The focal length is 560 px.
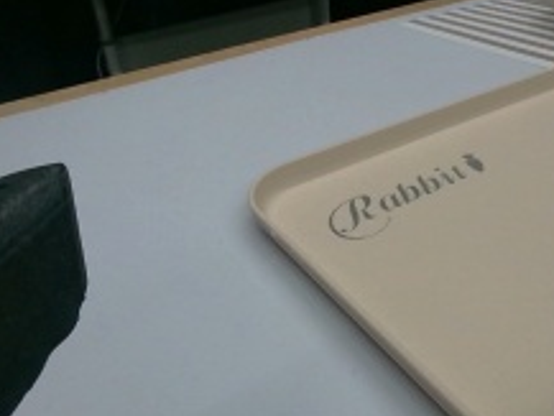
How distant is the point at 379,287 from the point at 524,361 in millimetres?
63

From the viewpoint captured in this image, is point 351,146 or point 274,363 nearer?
point 274,363

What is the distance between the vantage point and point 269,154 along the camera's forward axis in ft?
1.13

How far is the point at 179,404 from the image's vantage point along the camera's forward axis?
192mm

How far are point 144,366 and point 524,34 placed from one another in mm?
453

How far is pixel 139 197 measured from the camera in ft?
1.04

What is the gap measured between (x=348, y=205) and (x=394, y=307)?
3.01 inches

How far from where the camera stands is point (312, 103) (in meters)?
0.41

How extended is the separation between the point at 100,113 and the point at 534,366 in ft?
1.19

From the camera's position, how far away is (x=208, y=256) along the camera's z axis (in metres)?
0.26

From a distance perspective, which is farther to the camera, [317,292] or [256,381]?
[317,292]

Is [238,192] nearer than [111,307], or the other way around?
[111,307]

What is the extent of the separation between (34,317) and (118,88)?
1.442ft

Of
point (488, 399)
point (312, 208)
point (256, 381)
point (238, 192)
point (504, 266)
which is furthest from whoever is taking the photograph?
point (238, 192)

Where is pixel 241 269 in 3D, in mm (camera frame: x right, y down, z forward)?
(-16, 27, 251)

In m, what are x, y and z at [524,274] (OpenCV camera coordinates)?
(0.102, 0.027, 0.221)

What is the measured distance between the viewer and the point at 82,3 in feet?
5.38

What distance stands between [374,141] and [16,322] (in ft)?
0.88

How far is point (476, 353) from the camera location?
190 mm

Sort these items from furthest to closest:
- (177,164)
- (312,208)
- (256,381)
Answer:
(177,164)
(312,208)
(256,381)

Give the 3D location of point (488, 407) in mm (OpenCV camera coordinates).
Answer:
(67, 63, 172)

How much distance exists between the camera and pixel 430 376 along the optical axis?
175 millimetres

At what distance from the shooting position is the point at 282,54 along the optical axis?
51.7 centimetres
